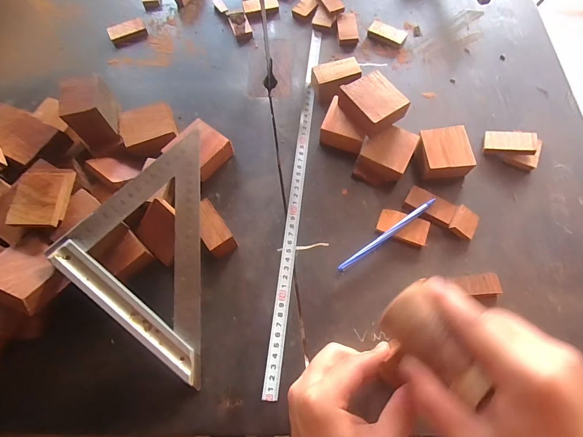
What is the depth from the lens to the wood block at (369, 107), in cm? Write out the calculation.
Edges: (343, 85), (383, 131)
True size across the view ≈ 7.4 cm
Size in pixels = sqrt((383 - 343)^2 + (131 - 85)^2) = 61 px
Focal length ≈ 320 px
Depth = focal length * true size / size in pixels = 320 * 7.4 / 61 = 38.8 cm
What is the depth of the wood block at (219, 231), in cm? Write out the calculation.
Edges: (200, 202), (232, 253)
True size across the view ≈ 6.6 cm
Size in pixels = sqrt((232 - 200)^2 + (253 - 202)^2) = 60 px
Depth = focal length * true size / size in pixels = 320 * 6.6 / 60 = 35.2 cm
